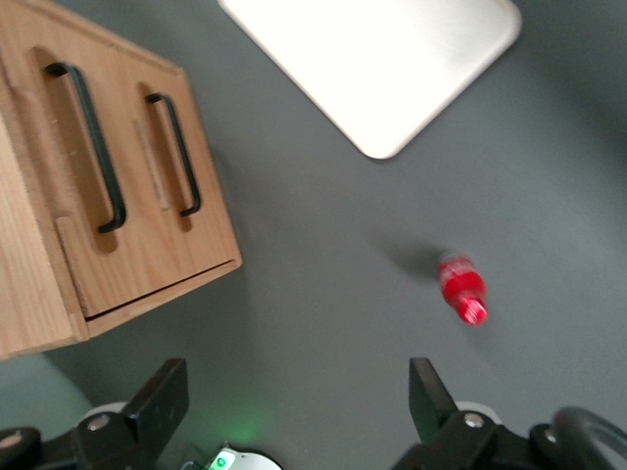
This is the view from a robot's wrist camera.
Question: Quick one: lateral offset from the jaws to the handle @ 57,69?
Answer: 24.4 cm to the left

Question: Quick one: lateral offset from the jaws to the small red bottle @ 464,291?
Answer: 17.4 cm to the right

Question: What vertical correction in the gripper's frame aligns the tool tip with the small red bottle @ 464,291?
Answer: 4.5 cm down

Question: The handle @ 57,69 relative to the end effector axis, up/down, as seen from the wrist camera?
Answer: 18.6 cm up

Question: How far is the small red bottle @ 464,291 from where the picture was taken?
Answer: 42.6 cm

